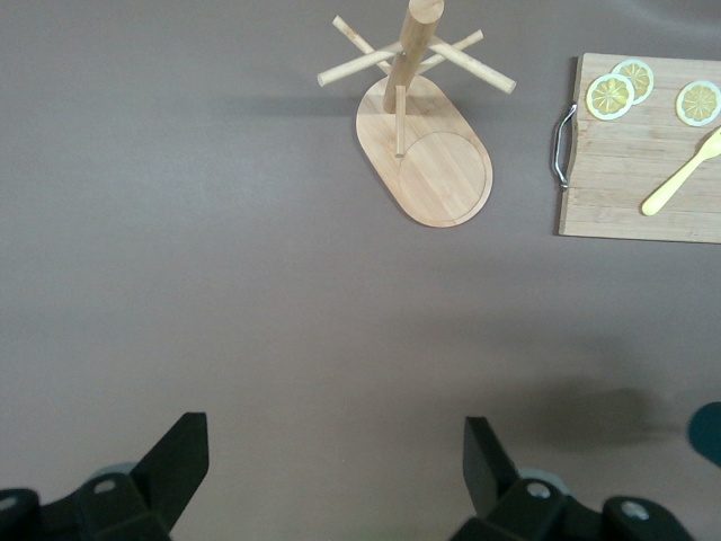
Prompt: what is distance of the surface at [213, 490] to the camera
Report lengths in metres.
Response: 0.658 metres

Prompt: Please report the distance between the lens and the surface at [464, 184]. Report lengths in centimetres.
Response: 59.6 centimetres

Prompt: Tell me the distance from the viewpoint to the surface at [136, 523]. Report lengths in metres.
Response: 0.087 metres

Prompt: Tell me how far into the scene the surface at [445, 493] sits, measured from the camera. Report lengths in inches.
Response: 26.3 inches

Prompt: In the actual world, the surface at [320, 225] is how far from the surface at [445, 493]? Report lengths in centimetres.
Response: 44.8 centimetres

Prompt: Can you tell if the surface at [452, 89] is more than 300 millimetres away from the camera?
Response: yes

